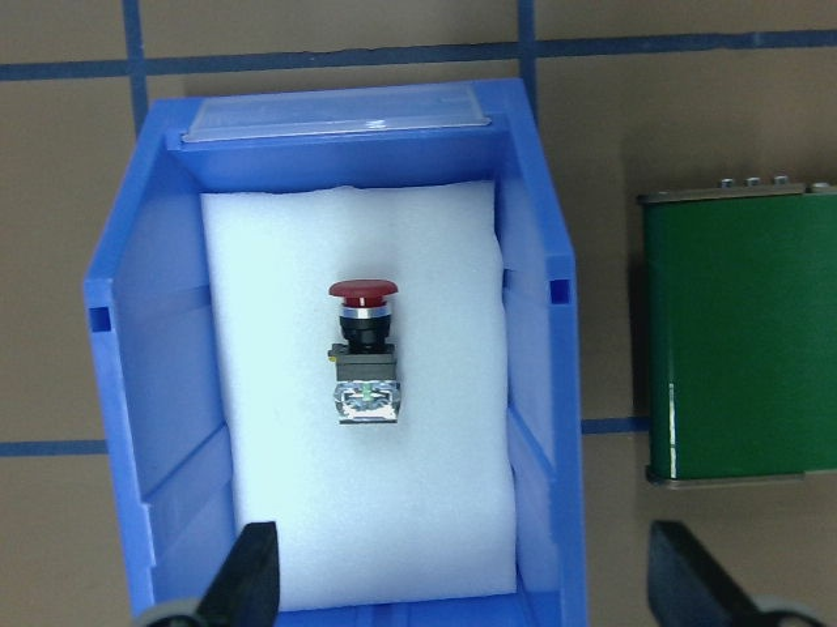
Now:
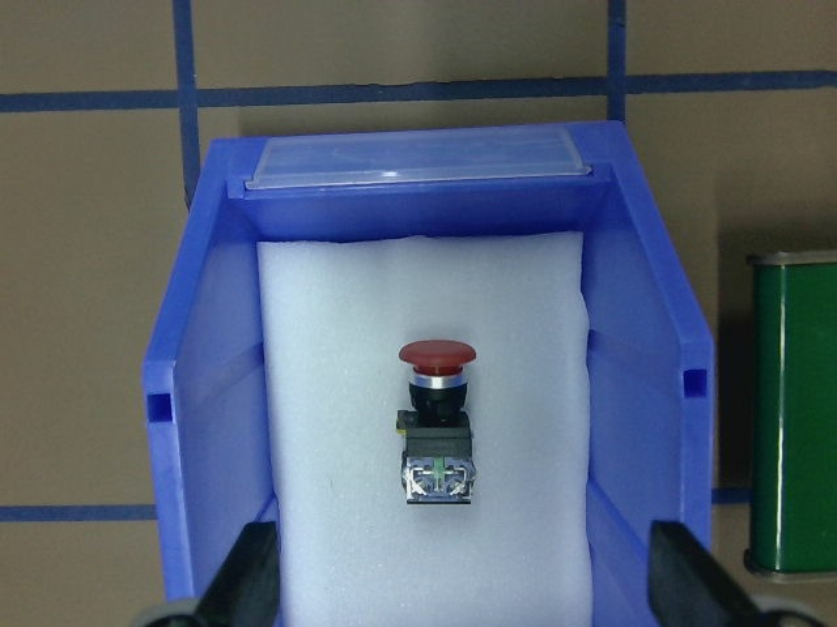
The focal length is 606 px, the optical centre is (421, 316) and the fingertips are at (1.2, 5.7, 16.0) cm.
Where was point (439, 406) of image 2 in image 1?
[364, 334]
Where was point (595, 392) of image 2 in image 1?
[510, 325]
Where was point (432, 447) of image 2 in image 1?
[359, 372]
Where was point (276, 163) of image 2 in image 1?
[210, 119]
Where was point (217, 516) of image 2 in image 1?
[164, 427]
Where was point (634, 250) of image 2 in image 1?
[523, 186]
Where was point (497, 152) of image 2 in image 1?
[409, 106]
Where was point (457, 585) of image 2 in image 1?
[393, 503]
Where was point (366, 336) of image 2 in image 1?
[303, 278]
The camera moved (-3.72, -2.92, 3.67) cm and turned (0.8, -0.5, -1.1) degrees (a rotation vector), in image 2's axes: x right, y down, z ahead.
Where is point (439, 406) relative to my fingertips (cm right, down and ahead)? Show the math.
In image 1: (364, 334)
Lens distortion: small
Without the rotation = (364, 334) rotated by (-0.8, 0.5, 1.1) degrees = (369, 341)
Parallax in x = 369 - 439 = -70 px
Pixels from centre = 369 - 421 = -52 px
Depth = (focal length * move right - pixels from centre * move ahead) / parallax = (606 * (-3.72) - (-52) * 3.67) / (-70) = (-2254.32 - (-190.84)) / (-70) = -2063.48 / (-70) = 29.5 cm
Right of the camera = (x - centre x) * depth / focal length = (439 - 421) * 29.5 / 606 = 0.9 cm
Down from the camera = (y - centre y) * depth / focal length = (406 - 316) * 29.5 / 606 = 4.4 cm
From the fingertips = (right, down, depth) - fingertips = (0.9, 4.4, 29.5) - (1.2, 5.7, 16.0) = (-0.3, -1.3, 13.5) cm
Would closing now pinch that exact spot? no
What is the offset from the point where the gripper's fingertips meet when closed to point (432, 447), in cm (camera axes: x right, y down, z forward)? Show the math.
In image 1: (359, 372)
Lens distortion: small
Without the rotation = (359, 372) rotated by (-0.8, 0.5, 1.1) degrees = (363, 379)
Parallax in x = 363 - 432 = -69 px
Pixels from centre = 363 - 421 = -58 px
Depth = (focal length * move right - pixels from centre * move ahead) / parallax = (606 * (-3.72) - (-58) * 3.67) / (-69) = (-2254.32 - (-212.86)) / (-69) = -2041.46 / (-69) = 29.6 cm
Right of the camera = (x - centre x) * depth / focal length = (432 - 421) * 29.6 / 606 = 0.5 cm
Down from the camera = (y - centre y) * depth / focal length = (447 - 316) * 29.6 / 606 = 6.4 cm
From the fingertips = (right, down, depth) - fingertips = (0.5, 6.4, 29.6) - (1.2, 5.7, 16.0) = (-0.7, 0.7, 13.6) cm
Would closing now pinch that exact spot? no
